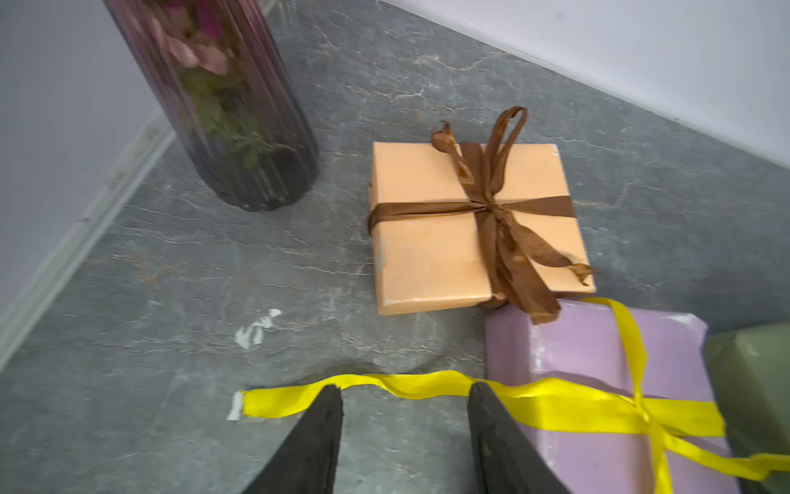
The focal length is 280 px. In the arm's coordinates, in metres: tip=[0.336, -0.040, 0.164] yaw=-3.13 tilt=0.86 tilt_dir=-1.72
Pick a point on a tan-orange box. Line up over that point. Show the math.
Tan-orange box: at (427, 240)
Going straight down, the gripper lands at: (367, 377)
Gap right in the image: about 0.037 m
Gap up in the image: about 0.092 m
Image right, in the arm's axes = (cos(yaw), sin(yaw)) = (cos(-3.13), sin(-3.13)) = (-1.000, -0.012)
Image up, in the arm's axes = (-sin(yaw), cos(yaw)) = (0.012, -1.000)
Move = gap right * image right + gap up * image up = 0.037 * (-1.000, -0.012) + 0.092 * (0.012, -1.000) = (-0.036, -0.092) m
Target = tip + move = (0.336, -0.040) + (-0.036, -0.092) = (0.300, -0.132) m
Distance to move = sqrt((-0.036)^2 + (-0.092)^2) = 0.099 m
Lined up to begin with (within 0.02 m)? 0.099 >= 0.02, so no
